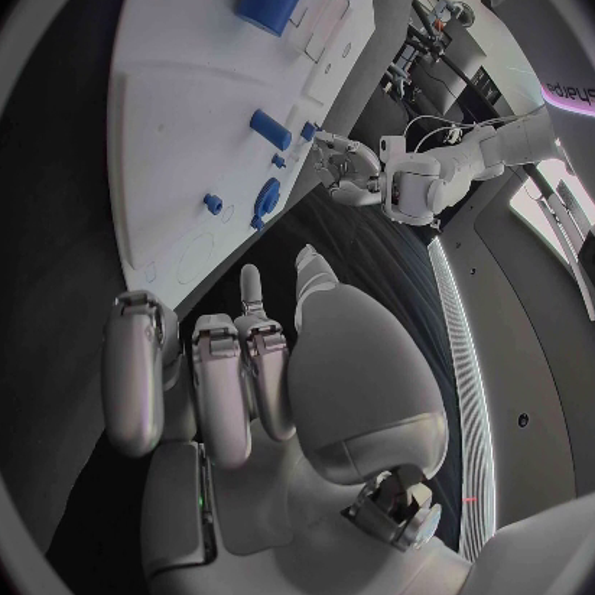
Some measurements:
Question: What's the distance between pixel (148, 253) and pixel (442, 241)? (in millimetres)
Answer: 3286 mm

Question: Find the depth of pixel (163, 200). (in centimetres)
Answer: 10.7 cm

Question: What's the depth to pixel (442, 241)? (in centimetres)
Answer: 238.5 cm

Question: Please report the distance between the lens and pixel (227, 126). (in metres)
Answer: 0.122 m

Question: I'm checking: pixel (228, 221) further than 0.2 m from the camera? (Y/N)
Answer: Y

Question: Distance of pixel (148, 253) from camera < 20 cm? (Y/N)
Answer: Y

